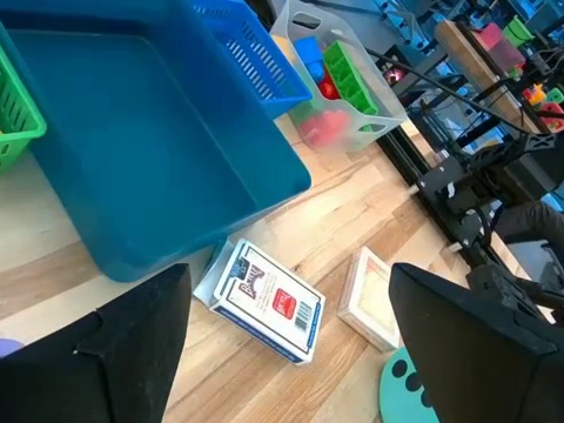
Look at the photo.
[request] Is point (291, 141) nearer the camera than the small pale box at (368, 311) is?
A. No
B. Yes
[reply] A
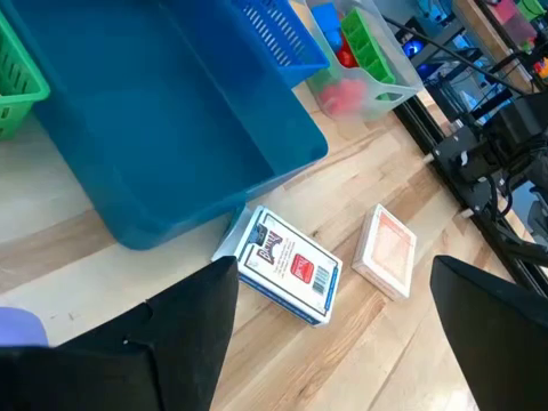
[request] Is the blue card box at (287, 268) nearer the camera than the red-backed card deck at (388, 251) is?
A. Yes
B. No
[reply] A
